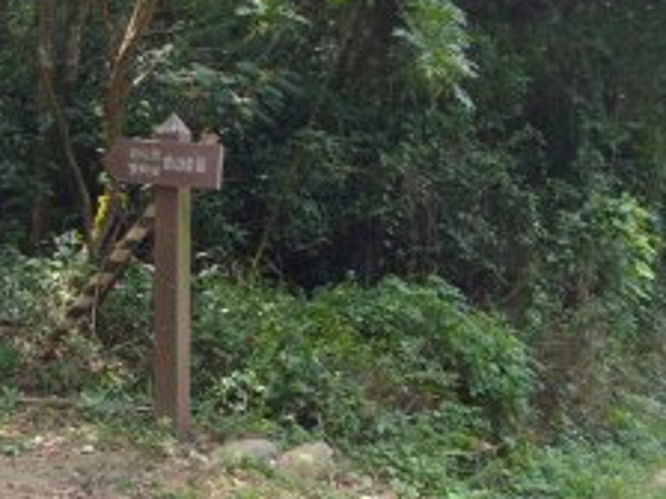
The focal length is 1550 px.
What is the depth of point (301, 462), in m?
8.828
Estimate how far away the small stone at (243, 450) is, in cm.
889.8
